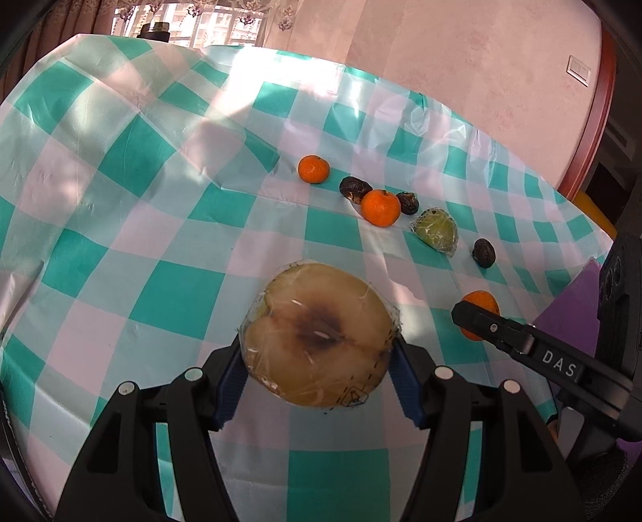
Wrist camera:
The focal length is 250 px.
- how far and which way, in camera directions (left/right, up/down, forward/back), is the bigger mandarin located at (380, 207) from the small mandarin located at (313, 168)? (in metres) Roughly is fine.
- 0.07 m right, 0.06 m down, 0.04 m back
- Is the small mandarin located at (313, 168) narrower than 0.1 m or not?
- Yes
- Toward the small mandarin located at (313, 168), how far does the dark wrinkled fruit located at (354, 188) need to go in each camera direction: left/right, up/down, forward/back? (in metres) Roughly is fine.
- 0.05 m left, 0.03 m up, 0.01 m forward
